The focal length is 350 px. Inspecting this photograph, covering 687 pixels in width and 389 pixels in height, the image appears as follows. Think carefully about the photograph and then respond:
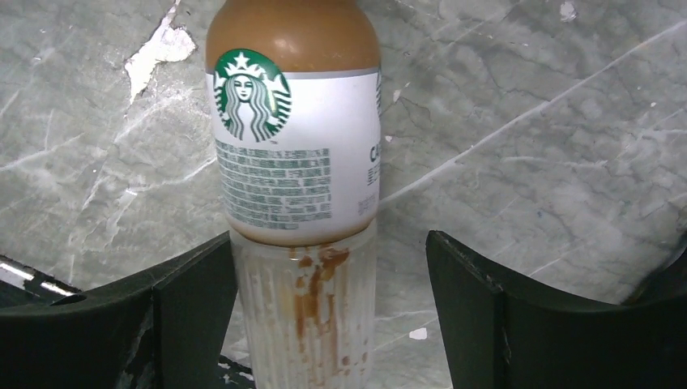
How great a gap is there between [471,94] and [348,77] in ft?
0.22

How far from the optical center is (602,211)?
16.2cm

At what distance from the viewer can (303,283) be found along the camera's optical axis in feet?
0.36

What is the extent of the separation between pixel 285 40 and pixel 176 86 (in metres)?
0.07

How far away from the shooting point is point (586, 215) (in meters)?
0.16

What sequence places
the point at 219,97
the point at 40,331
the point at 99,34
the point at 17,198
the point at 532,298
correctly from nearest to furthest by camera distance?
the point at 40,331 < the point at 532,298 < the point at 219,97 < the point at 99,34 < the point at 17,198

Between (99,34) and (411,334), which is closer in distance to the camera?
(99,34)

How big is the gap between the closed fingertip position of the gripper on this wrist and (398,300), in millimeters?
55

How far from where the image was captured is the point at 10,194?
0.15 meters

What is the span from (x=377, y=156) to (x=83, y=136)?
12.1 cm

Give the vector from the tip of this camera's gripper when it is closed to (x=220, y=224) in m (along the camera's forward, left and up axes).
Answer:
(0.009, 0.053, 0.004)

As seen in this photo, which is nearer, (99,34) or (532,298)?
(532,298)

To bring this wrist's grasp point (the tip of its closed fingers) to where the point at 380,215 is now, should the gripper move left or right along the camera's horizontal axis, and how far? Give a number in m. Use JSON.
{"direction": "right", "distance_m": 0.020}

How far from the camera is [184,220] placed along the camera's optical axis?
6.19 inches

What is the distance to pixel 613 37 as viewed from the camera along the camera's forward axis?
0.13m

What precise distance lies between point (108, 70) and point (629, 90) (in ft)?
0.67

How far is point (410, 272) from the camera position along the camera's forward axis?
172 millimetres

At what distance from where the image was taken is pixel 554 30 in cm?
13.1

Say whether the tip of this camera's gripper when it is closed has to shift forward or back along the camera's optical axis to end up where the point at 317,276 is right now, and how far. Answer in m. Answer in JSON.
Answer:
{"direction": "back", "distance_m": 0.039}

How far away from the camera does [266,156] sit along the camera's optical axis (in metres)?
0.10

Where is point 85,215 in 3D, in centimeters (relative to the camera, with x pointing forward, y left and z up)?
(15.5, 11.8, -1.0)

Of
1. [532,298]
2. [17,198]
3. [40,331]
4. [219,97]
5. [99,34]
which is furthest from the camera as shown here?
[17,198]

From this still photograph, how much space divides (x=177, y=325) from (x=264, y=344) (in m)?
0.04

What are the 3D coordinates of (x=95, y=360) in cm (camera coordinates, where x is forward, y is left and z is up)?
(6.2, 4.6, -3.0)

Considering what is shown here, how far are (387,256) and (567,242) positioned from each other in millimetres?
87

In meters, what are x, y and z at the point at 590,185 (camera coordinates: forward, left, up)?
(0.156, -0.108, 0.003)
